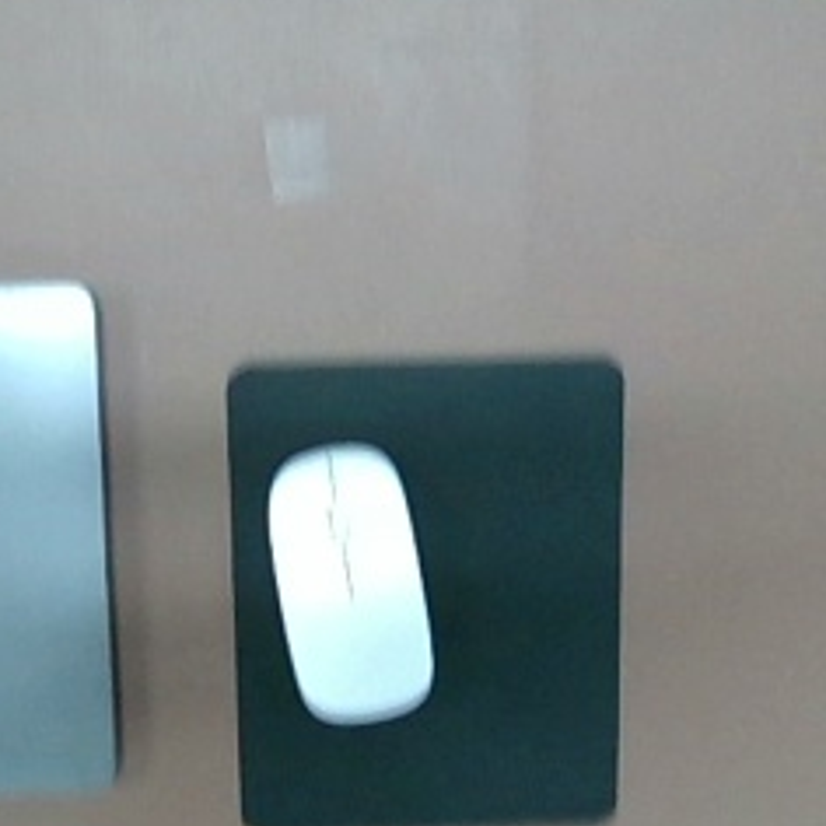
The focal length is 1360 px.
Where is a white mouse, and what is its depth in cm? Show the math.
Pixel: (344, 554)
Edge pixels: (324, 446), (374, 721)
Size in the image = √((374 - 324)² + (721 - 446)²) = 280 px
Actual size ≈ 11.8 cm
Distance from the camera = focal length × actual size / size in the image = 1360 × 11.8 / 280 = 57.3 cm
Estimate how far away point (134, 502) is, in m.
0.564
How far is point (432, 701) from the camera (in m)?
0.584
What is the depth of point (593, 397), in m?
0.564
